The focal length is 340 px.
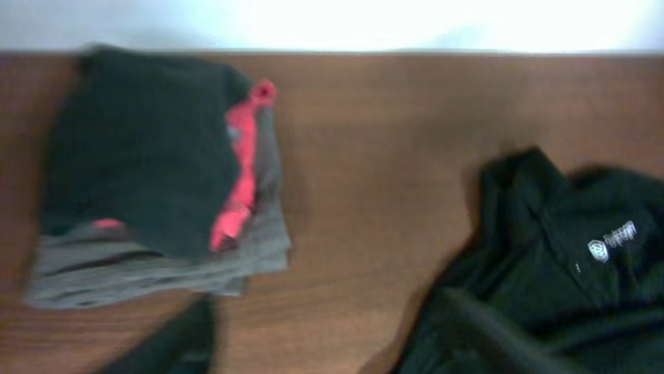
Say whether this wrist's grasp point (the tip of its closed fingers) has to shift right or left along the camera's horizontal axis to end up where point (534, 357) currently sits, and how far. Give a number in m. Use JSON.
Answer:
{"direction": "right", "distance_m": 0.037}

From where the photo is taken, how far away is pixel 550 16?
1.877 feet

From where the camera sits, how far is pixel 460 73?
1.972 feet

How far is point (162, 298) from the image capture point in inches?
15.18

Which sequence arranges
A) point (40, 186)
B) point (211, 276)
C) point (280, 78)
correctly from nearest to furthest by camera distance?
point (211, 276)
point (40, 186)
point (280, 78)

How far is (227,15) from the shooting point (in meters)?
0.49

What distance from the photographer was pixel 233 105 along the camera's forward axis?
0.43 m

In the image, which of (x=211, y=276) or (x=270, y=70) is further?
(x=270, y=70)

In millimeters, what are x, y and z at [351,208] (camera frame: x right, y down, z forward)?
(24, 28, 465)

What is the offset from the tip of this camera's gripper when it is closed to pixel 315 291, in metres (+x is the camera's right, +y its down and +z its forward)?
(-0.021, 0.093, 0.318)

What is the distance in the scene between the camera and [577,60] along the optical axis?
661mm

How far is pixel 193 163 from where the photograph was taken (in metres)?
0.33

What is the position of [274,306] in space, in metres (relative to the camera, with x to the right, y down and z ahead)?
(-0.070, 0.141, 0.399)

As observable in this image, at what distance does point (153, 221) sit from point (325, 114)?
30.5cm

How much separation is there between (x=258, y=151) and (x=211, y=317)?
364mm

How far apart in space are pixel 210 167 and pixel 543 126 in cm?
54.8

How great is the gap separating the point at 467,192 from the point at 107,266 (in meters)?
0.47

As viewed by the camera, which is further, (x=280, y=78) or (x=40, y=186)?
(x=280, y=78)

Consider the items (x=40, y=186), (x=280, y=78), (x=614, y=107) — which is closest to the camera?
(x=40, y=186)

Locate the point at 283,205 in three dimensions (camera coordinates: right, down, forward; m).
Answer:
(-0.067, 0.023, 0.453)

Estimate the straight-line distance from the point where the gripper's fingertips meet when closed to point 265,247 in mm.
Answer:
295

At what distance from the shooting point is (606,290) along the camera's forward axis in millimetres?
455

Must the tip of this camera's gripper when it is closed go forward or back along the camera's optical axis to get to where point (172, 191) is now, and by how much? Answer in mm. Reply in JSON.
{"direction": "forward", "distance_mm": 216}

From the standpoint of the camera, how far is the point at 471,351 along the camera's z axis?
81 mm

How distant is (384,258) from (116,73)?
39.0 centimetres

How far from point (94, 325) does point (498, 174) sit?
555 mm
